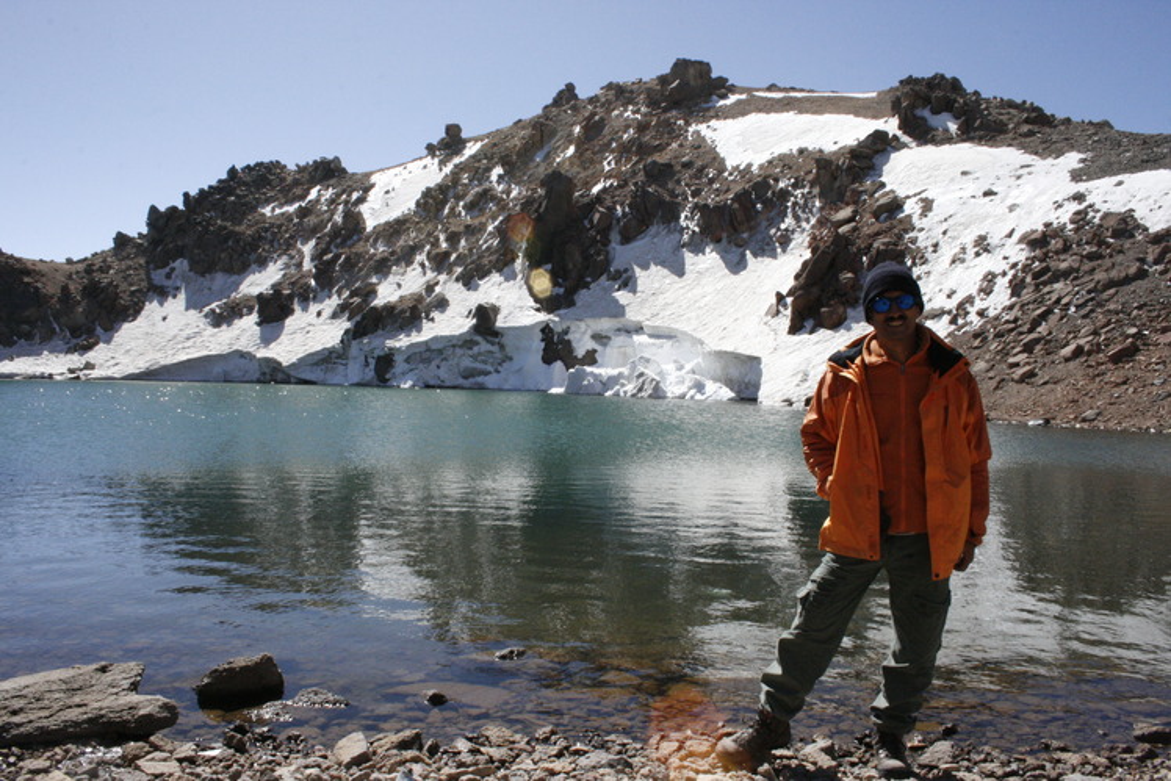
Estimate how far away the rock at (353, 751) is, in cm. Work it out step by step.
Endpoints: (331, 751), (371, 751)
Real size: about 24.4 cm
Size in pixels = 371 - 331 = 40 px
Focal length: about 810 px
Depth = focal length * real size / size in pixels = 810 * 24.4 / 40 = 494.1 cm
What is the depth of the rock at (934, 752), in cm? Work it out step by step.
Endpoints: (915, 760), (956, 749)
Real size: about 26.9 cm
Size in pixels = sqrt((956 - 915)^2 + (760 - 749)^2) = 42 px
Depth = focal length * real size / size in pixels = 810 * 26.9 / 42 = 518.8 cm
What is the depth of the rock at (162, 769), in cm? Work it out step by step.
Endpoints: (137, 767), (181, 768)
Real size: about 26.5 cm
Size in pixels = sqrt((181 - 137)^2 + (768 - 767)^2) = 44 px
Depth = focal length * real size / size in pixels = 810 * 26.5 / 44 = 487.8 cm
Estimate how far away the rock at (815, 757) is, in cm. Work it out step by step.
Endpoints: (798, 755), (835, 755)
Real size: about 22.8 cm
Size in pixels = 835 - 798 = 37 px
Depth = focal length * real size / size in pixels = 810 * 22.8 / 37 = 499.1 cm
